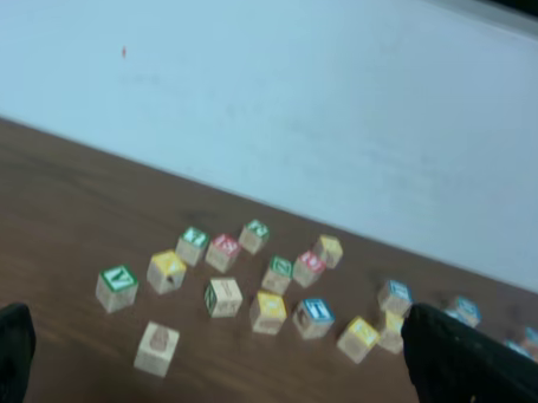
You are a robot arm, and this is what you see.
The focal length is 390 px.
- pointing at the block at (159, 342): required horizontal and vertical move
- 5.0 cm to the left and 20.0 cm down to line up with the block at (159, 342).
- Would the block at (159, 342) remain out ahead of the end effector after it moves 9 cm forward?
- Yes.
